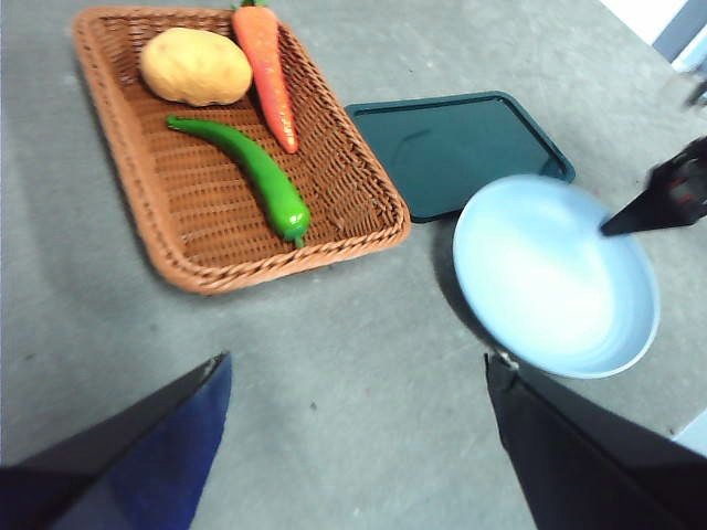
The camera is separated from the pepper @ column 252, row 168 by 0.408 m.
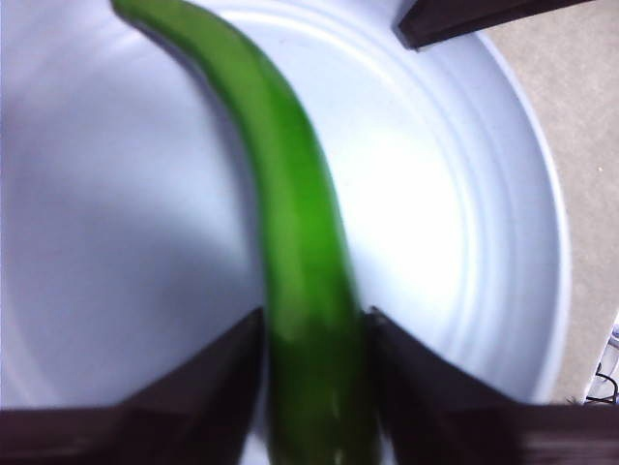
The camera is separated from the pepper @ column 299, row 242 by 0.124 m.
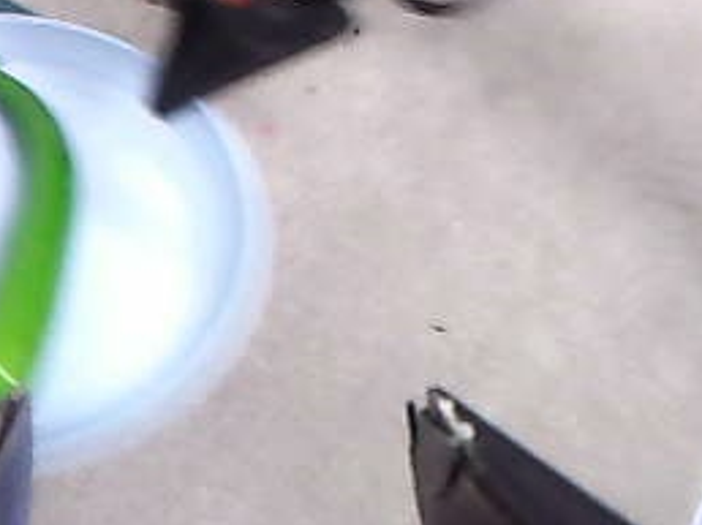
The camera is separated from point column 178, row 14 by 0.413 m.
